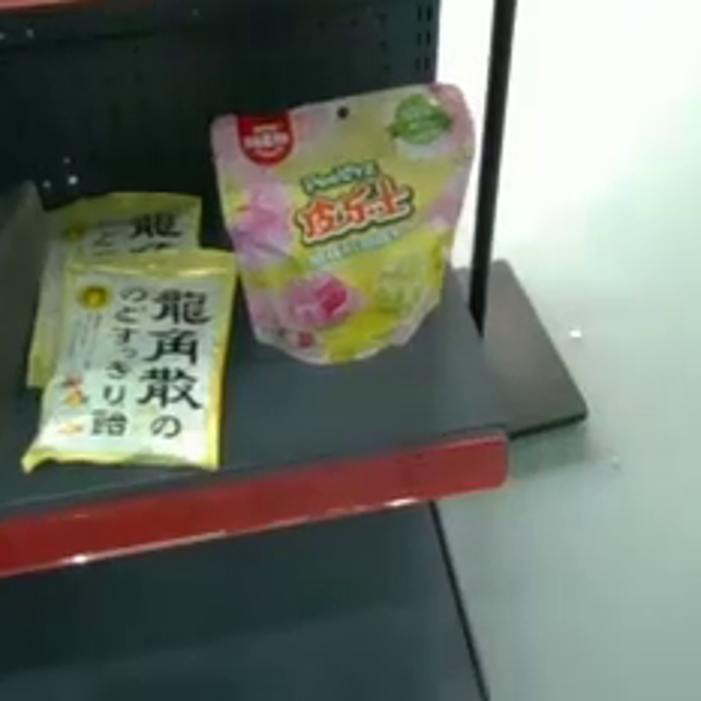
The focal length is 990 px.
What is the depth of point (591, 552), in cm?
128.1
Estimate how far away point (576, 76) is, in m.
1.918
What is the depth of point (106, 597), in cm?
104.9
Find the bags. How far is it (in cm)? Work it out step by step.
Pixel: (347, 224)
Edges: (234, 249), (462, 208)
Apparent span = √((462 - 234)² + (249 - 208)²) = 232 px
Real span ≈ 16.3 cm
Distance = focal length × real span / apparent span = 990 × 16.3 / 232 = 69.6 cm
